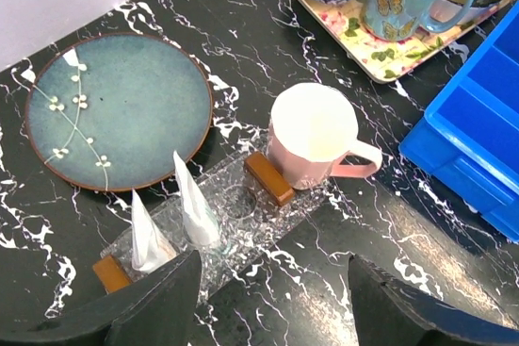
Is the pink mug sitting left or right of the fingertips? right
How far is the teal plate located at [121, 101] displaced sideways from the gripper fingers? left 19.2 centimeters
How far in front of the tool tip does the pink mug sit along the tool axis, ignoring sideways offset? 20.8 centimeters
How far ahead, along the approach direction, is the teal plate from the gripper fingers? 31.5 centimeters
